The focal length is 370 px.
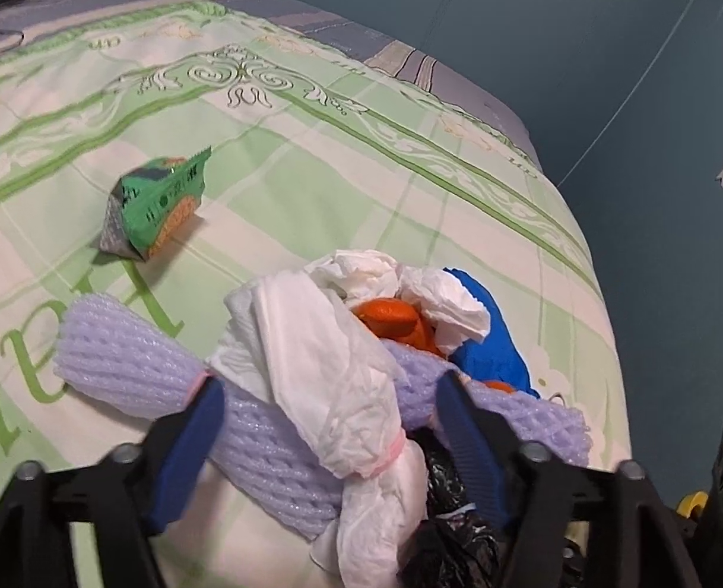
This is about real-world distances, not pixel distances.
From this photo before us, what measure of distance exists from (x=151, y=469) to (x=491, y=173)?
0.533 meters

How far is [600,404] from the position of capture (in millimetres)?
285

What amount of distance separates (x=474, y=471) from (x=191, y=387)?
11.0 centimetres

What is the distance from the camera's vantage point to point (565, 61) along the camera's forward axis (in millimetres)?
1145

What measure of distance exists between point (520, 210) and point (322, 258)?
322mm

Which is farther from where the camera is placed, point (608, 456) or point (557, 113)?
point (557, 113)

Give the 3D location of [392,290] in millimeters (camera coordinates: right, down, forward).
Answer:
(19, -2, 222)

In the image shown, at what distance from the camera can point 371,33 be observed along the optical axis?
1.188m

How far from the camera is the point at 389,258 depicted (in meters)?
0.250

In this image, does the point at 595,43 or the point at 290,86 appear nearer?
the point at 290,86

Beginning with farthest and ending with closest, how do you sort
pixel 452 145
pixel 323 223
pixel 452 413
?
1. pixel 452 145
2. pixel 323 223
3. pixel 452 413

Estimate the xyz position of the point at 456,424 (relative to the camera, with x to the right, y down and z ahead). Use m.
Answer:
(0.030, 0.040, 0.105)

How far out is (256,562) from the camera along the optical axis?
12.3 cm

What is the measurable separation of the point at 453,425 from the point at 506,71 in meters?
1.648

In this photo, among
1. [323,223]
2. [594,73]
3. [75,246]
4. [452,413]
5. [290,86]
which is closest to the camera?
[452,413]

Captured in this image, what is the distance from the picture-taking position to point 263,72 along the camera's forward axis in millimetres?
432

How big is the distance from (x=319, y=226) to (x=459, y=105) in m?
0.815

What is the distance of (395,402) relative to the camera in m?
0.130

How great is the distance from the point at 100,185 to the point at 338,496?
10.34 inches

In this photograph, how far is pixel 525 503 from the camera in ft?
0.211

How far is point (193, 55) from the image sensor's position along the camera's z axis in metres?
0.397

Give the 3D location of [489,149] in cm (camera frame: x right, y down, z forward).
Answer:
(22.1, -24.1, 55.9)

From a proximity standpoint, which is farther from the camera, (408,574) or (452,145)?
(452,145)
